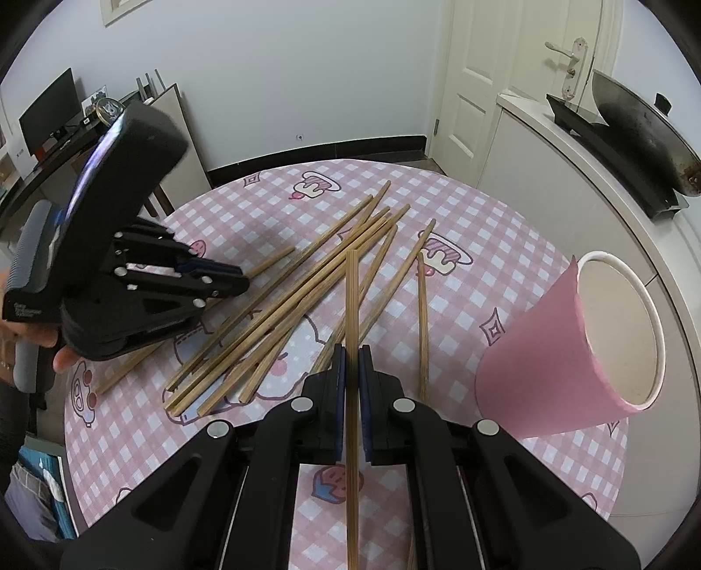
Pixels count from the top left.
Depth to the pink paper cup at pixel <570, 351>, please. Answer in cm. Around 7.6 centimeters.
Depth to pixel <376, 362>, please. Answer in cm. Around 17.7 centimeters.
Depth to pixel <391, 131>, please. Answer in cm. Around 144.0 centimeters.
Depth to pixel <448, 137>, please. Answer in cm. Around 129.0 centimeters.
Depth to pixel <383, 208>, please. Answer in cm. Around 25.8 centimeters.
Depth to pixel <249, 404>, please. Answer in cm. Around 16.0 centimeters.
